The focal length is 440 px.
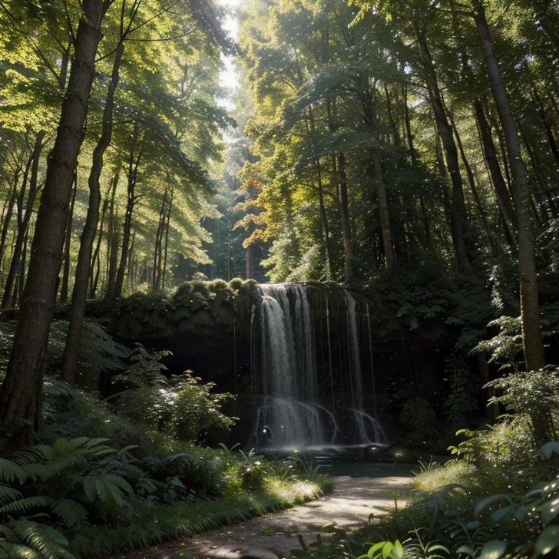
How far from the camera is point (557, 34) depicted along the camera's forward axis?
9.91 metres

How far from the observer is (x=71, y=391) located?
6321 millimetres

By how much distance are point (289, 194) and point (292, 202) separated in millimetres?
1034

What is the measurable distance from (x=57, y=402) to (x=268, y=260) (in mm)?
19173

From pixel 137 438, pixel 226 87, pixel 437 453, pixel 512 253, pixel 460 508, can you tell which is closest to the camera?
pixel 460 508

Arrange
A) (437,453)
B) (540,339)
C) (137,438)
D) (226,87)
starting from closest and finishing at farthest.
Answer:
(137,438)
(540,339)
(437,453)
(226,87)

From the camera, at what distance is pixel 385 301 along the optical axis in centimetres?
1578

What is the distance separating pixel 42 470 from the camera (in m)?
3.48

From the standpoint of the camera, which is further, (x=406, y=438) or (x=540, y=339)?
(x=406, y=438)

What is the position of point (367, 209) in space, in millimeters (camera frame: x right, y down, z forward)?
(3646, -2918, 18407)

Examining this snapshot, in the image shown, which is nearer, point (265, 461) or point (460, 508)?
point (460, 508)

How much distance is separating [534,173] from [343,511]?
1974 centimetres

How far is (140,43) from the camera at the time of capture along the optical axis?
34.3 feet

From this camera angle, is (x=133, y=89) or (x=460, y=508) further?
(x=133, y=89)

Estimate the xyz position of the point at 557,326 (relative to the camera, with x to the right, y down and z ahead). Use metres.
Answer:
(7.21, 1.23, 11.59)

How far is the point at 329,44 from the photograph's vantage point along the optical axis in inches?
733

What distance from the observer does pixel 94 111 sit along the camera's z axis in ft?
34.4

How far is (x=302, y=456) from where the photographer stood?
10.6m

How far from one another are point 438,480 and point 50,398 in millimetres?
5296

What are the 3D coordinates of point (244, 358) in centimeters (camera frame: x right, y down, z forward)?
(-128, 288, 1630)

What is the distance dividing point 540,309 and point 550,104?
952cm

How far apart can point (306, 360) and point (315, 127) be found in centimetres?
1041

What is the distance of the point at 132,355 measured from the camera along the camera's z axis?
14467 millimetres
